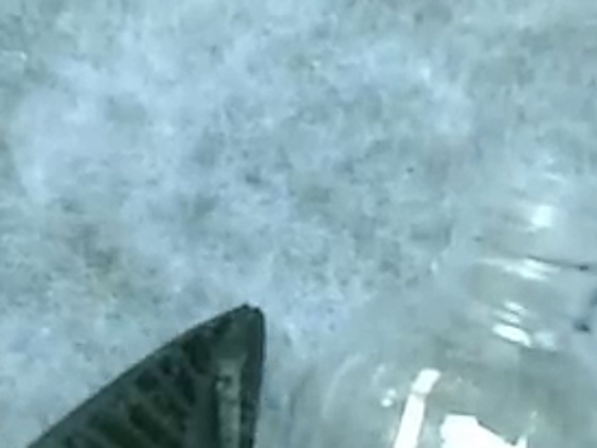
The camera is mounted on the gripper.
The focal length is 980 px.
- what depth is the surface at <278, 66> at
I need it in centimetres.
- 11.7 cm
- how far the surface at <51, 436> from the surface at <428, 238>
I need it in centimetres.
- 5.0 cm
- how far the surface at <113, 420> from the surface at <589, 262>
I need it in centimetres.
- 6.0 cm
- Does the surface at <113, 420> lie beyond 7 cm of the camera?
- yes
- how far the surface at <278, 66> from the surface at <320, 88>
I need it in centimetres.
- 0.6 cm
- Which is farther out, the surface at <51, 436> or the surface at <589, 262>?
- the surface at <589, 262>
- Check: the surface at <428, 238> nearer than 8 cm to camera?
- no
